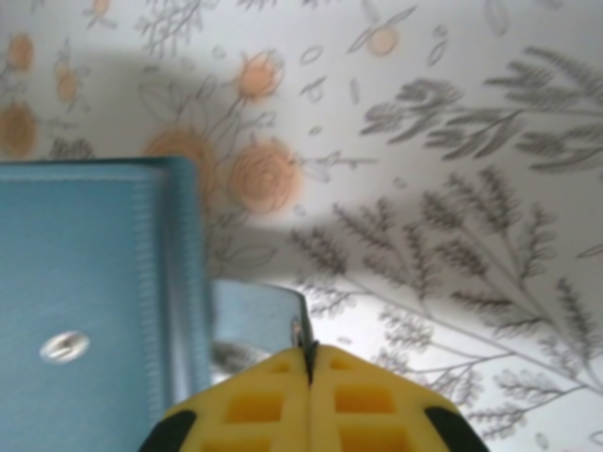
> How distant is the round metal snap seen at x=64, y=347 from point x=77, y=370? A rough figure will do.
8 mm
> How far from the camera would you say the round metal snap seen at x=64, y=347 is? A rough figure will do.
110 mm
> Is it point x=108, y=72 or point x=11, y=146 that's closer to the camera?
point x=108, y=72
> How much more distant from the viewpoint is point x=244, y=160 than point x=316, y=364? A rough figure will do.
67 mm
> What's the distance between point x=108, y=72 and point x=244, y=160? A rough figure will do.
83 mm
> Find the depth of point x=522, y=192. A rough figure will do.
113 mm
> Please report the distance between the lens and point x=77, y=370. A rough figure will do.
111 mm
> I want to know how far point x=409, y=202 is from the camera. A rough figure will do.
125 mm
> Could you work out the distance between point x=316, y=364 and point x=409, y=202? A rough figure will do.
68 mm
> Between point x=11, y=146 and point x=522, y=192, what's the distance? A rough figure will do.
240 mm
